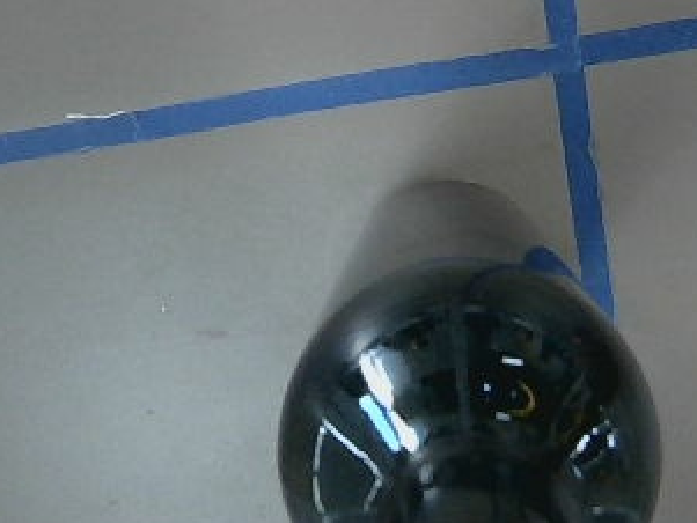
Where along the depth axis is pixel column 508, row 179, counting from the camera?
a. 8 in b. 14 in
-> b
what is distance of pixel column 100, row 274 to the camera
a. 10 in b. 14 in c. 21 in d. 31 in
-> b
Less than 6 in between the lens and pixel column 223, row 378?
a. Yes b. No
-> b
